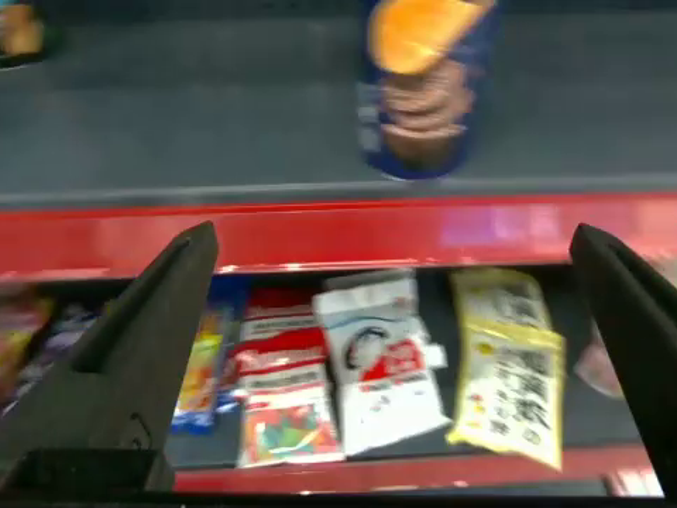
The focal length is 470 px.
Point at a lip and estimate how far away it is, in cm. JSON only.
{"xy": [371, 232], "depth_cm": 26.6}
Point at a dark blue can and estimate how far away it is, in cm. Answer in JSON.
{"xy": [422, 85], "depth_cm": 22.9}
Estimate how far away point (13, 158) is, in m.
0.29
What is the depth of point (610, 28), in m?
0.44
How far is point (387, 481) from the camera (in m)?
0.57
